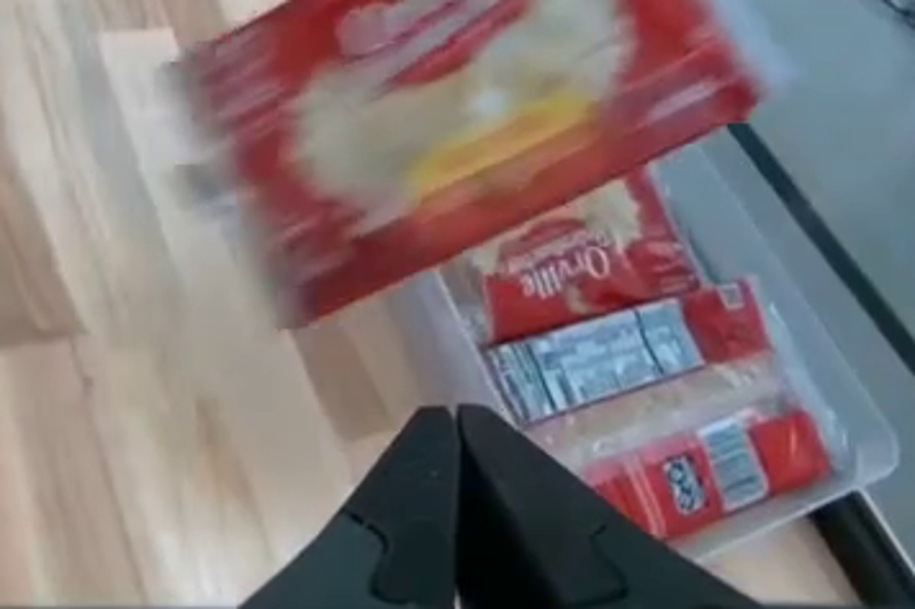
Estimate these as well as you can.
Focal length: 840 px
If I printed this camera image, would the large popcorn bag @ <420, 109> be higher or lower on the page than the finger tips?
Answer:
higher
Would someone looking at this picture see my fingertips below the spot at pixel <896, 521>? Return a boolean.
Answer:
false
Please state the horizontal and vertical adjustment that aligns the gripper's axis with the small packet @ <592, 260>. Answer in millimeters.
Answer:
102 mm to the right; 71 mm down
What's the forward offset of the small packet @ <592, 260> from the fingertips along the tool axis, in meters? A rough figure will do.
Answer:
0.30 m
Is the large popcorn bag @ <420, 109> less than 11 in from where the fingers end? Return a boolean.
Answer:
true
